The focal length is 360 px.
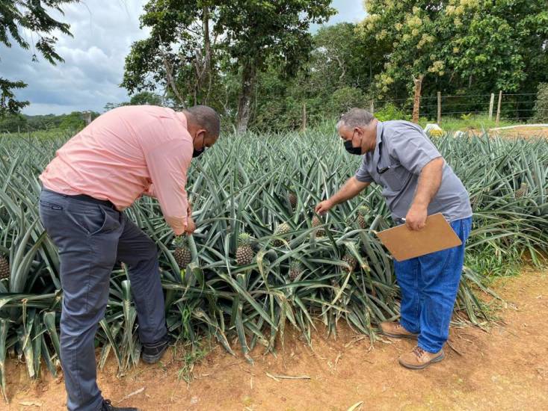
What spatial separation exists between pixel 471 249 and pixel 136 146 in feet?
9.80

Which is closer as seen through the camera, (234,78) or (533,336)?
(533,336)

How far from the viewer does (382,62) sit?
23507 mm

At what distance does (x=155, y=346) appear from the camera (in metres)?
2.00

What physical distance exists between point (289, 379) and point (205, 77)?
45.3 feet

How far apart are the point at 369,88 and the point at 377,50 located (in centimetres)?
229

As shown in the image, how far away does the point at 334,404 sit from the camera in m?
1.81

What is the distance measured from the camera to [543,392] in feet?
6.22

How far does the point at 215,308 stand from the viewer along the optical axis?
6.97ft

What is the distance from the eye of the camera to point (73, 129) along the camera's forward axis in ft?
18.1

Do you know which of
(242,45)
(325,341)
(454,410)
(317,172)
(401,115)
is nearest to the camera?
(454,410)

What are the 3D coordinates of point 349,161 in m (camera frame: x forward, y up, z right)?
(3.48, 0.42, 0.73)

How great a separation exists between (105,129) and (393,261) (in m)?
1.86

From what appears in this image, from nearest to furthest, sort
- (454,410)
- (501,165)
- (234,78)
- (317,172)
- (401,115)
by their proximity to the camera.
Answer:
(454,410) → (317,172) → (501,165) → (401,115) → (234,78)

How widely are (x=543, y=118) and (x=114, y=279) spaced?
18147 millimetres

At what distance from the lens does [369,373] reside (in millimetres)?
2028

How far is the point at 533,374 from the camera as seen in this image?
6.69 ft

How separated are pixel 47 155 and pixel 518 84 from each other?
66.7 feet

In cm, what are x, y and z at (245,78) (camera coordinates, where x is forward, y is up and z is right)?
(1310, 463, -104)

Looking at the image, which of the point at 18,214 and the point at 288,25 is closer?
the point at 18,214

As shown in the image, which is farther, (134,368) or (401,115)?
(401,115)

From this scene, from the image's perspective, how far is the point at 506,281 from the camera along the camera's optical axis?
3.10 metres

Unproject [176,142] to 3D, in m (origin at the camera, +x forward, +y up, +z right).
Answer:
(1.52, 0.27, -0.42)
